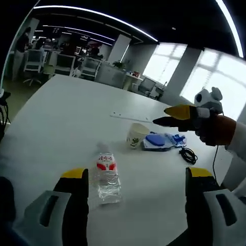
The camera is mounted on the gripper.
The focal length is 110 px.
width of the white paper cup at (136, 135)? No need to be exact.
6cm
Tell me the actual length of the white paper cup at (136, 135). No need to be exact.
10cm
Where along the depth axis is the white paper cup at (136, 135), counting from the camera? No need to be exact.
37cm
